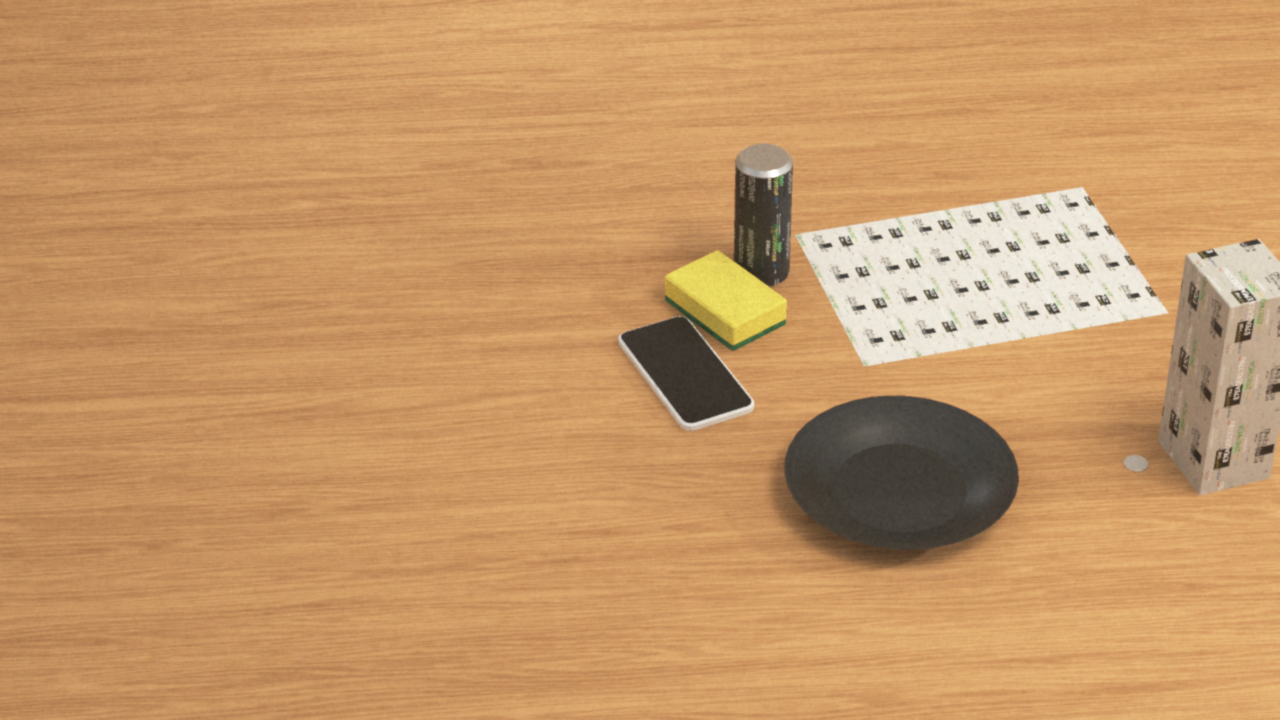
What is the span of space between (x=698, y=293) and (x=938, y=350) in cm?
22.6

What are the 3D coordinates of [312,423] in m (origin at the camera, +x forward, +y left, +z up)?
(2.355, 0.290, -0.056)

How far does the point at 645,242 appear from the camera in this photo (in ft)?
8.402

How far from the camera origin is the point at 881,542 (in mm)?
2197

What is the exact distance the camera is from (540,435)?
2.339 meters

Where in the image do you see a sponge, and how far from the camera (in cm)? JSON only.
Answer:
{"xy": [725, 300], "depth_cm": 243.9}

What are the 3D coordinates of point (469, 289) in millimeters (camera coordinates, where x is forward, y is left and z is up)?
(2505, 161, 66)

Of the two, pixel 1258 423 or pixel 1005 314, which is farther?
pixel 1005 314

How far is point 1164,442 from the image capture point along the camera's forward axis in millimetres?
2312

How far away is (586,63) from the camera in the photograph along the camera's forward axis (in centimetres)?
281.1

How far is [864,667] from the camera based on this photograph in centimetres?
211.4

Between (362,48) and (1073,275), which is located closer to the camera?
(1073,275)

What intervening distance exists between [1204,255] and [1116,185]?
0.441m

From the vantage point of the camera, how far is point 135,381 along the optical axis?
2.403 metres

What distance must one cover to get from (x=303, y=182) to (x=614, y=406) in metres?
0.470

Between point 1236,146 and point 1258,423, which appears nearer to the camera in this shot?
point 1258,423

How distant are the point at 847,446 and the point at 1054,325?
0.269 meters

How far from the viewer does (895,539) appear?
7.259 ft
